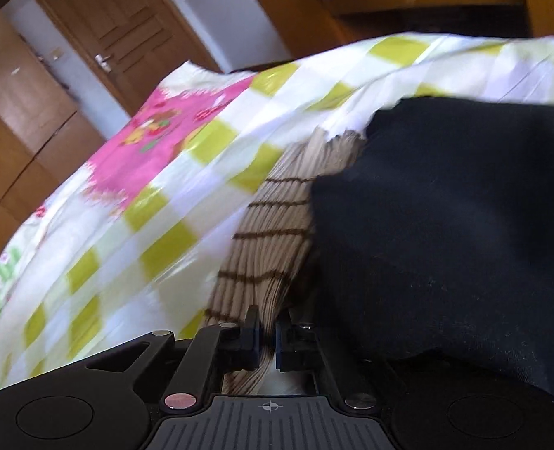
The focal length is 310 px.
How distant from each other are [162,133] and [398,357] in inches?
17.08

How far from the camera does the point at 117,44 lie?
1947 millimetres

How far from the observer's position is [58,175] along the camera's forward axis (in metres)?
1.64

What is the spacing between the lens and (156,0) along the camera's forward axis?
1.96 meters

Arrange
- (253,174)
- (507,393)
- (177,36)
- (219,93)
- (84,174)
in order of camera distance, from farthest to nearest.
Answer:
(177,36)
(84,174)
(219,93)
(253,174)
(507,393)

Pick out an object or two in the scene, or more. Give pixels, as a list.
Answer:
- black garment (469, 231)

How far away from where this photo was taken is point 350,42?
88.3 centimetres

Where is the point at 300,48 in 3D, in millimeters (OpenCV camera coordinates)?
(93, -695, 1066)

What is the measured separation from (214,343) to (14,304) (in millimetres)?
470

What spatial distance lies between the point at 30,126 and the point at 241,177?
6.526 feet

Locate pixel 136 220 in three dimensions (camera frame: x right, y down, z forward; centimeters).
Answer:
(-16.1, -0.6, 32.7)

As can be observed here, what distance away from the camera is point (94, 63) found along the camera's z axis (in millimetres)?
1900

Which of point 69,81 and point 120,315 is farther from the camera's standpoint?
point 69,81

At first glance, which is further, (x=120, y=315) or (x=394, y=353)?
(x=120, y=315)

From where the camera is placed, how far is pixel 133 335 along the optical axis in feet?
0.64

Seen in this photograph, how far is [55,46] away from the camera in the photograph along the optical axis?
5.380 feet

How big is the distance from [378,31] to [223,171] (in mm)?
888

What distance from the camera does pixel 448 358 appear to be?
0.07m
